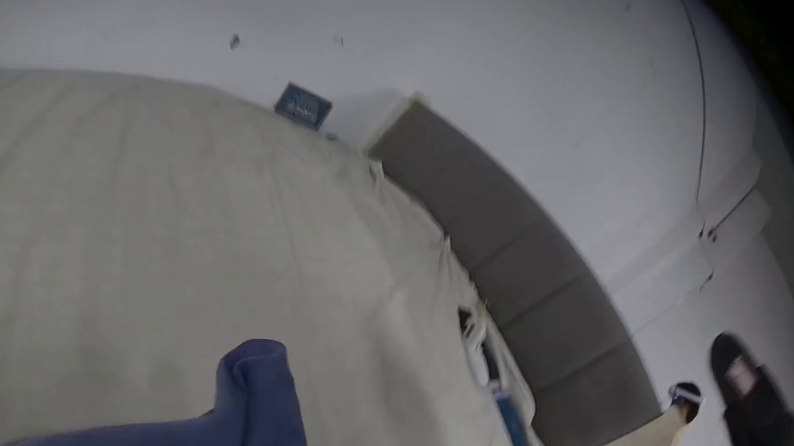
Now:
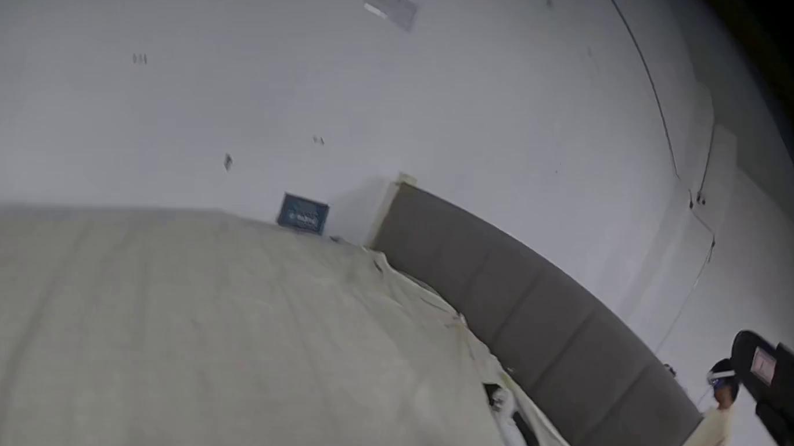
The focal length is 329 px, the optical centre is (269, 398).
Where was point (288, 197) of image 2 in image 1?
[291, 87]
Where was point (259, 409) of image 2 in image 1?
[227, 278]
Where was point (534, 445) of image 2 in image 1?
[496, 378]
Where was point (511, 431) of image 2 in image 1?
[477, 359]
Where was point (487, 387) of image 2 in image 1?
[461, 311]
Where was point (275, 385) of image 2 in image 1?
[247, 258]
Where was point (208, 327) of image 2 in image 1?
[183, 190]
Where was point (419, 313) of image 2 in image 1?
[405, 225]
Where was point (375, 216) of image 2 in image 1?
[378, 125]
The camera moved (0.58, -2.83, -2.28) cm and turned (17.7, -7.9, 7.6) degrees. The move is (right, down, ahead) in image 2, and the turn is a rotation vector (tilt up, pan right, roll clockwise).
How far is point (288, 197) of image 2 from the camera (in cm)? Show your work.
Same point in image 1: (291, 87)
Lens distortion: too large to triangulate
Estimated depth ≈ 100.8 cm
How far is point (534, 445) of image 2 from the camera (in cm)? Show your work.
Same point in image 1: (496, 378)
Lens distortion: too large to triangulate
Estimated depth ≈ 50.9 cm
